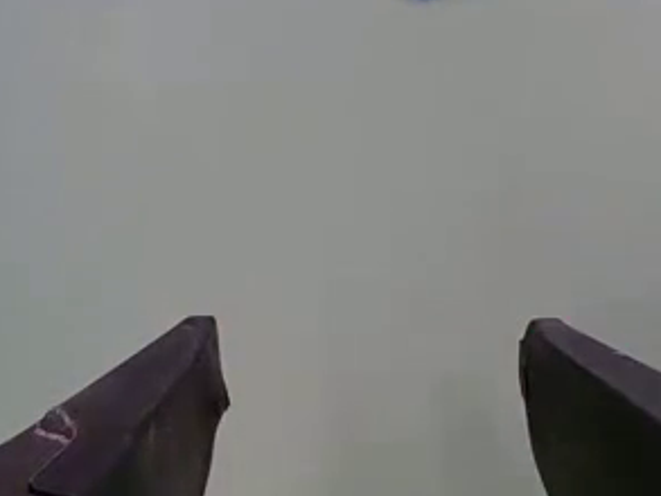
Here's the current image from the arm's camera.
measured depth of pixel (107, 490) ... 0.061 metres
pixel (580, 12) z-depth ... 0.292 metres
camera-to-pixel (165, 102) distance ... 0.308 metres
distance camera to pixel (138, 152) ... 0.304 metres
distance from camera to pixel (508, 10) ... 0.297 metres
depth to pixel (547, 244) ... 0.272 metres
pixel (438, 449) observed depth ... 0.260 metres
